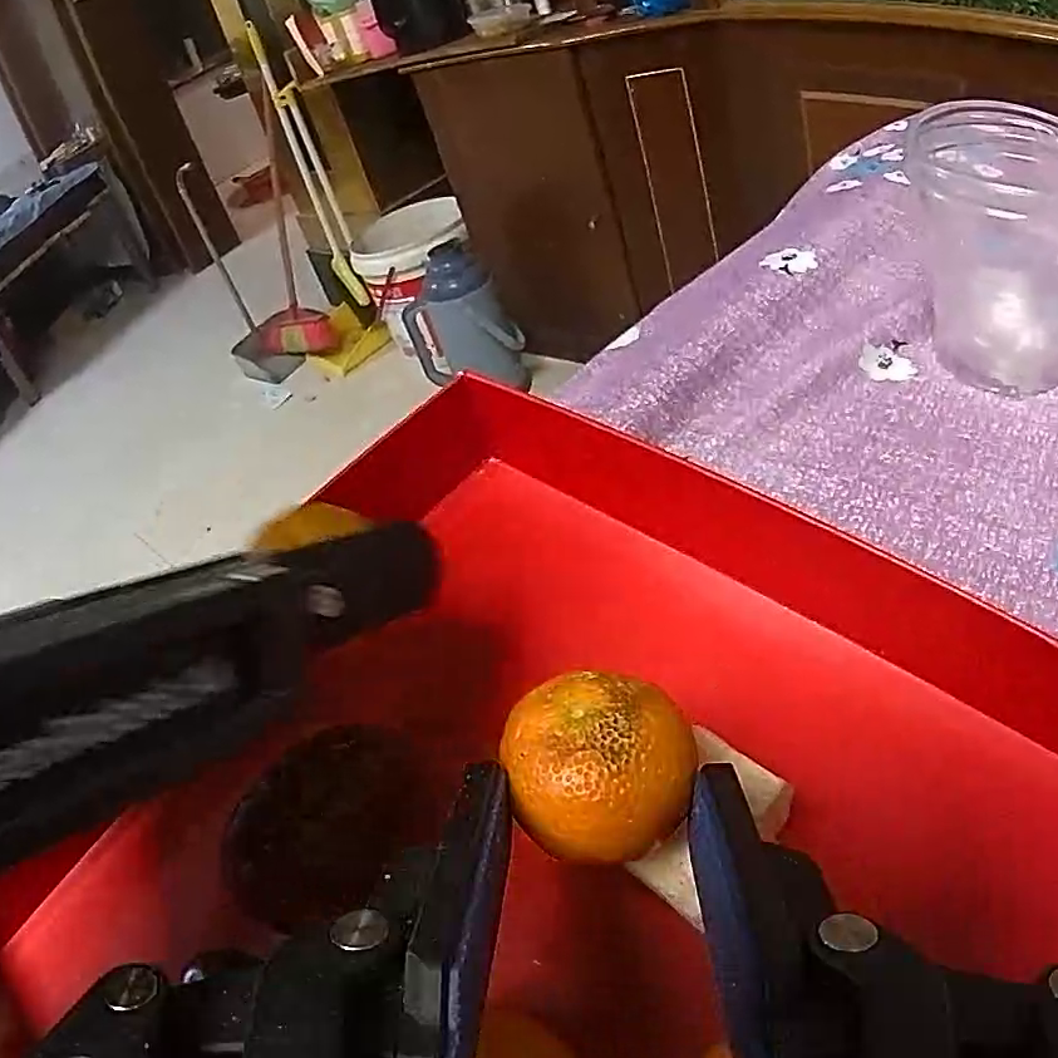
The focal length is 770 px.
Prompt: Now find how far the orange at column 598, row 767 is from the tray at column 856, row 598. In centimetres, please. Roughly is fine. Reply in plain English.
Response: 8 cm

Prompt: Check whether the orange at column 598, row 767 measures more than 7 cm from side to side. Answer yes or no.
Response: no

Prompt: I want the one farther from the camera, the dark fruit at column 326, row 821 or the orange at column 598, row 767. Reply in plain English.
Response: That's the dark fruit.

